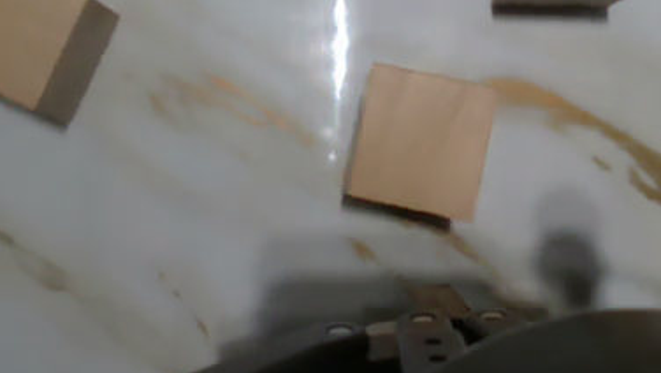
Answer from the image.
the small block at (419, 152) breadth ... 1.9 in
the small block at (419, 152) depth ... 11.6 in
